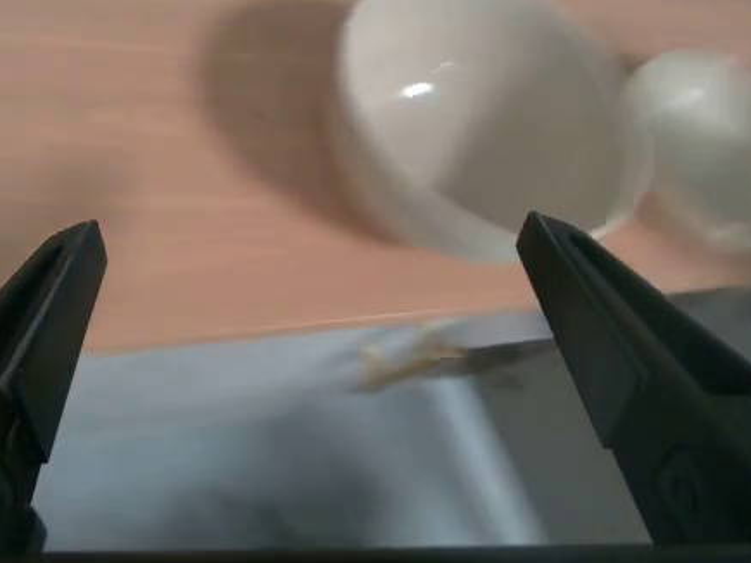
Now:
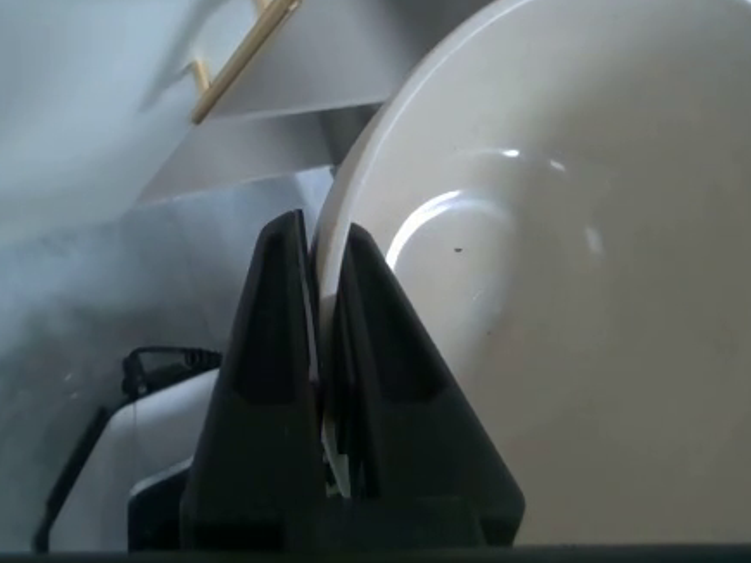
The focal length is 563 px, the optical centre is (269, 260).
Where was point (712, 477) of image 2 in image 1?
out of view
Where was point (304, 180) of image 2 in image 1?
[441, 388]
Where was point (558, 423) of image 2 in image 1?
out of view
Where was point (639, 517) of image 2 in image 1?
out of view
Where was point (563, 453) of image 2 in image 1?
out of view
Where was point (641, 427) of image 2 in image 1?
out of view
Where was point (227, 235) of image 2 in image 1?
[364, 437]
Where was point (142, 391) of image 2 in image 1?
out of view
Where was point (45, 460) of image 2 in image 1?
out of view
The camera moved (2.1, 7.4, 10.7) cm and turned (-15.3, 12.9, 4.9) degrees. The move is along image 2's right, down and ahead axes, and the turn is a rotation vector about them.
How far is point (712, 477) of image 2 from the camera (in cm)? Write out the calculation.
Match in image 1: out of view, so can't triangulate
Estimated depth ≈ 14.6 cm
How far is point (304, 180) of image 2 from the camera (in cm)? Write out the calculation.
Match in image 1: (441, 388)
Lens distortion: small
Corrected for the turn = (441, 388) rotated by (15.3, -12.9, -4.9) degrees = (310, 224)
Shift in y = 224 − 180 = 44 px
Pixels from centre = 224 − 260 = -36 px
Depth = (focal length × move down − pixels from centre × move ahead) / shift = (563 × 7.4 − (-36) × 10.7) / 44 = (4166.2 − (-385.2)) / 44 = 4551.4 / 44 = 103.4 cm
